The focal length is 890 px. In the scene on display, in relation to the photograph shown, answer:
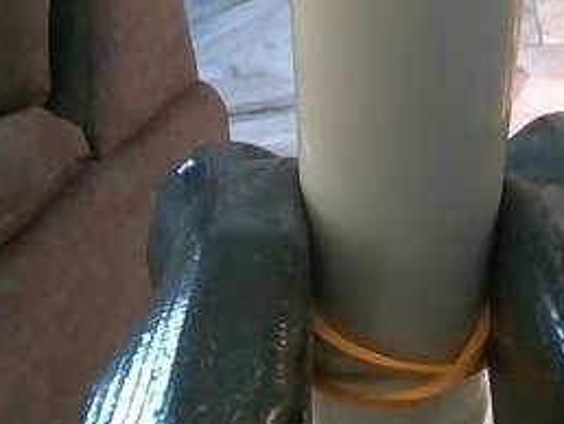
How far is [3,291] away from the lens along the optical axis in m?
0.808

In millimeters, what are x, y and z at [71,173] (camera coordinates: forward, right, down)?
(876, -204, -38)

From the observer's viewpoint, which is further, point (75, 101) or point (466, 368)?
point (75, 101)

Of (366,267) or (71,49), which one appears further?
(71,49)

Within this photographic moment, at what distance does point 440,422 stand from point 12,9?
80.6cm

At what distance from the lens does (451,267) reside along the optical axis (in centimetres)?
8.4

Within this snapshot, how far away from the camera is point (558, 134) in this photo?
0.099 metres

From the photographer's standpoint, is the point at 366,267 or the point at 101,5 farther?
the point at 101,5

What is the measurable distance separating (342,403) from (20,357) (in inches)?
30.79

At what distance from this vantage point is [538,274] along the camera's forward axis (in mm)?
73

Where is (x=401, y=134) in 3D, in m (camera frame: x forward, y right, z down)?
(0.075, 0.010, -0.007)

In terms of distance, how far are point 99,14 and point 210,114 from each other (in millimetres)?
209

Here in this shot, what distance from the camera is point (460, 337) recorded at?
0.091 metres

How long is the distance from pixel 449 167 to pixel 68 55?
85.5 centimetres

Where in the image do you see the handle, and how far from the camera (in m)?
[403,31], 0.070 m

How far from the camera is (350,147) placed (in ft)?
0.257

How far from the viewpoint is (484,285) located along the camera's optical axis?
0.290 ft

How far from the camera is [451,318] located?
88 mm
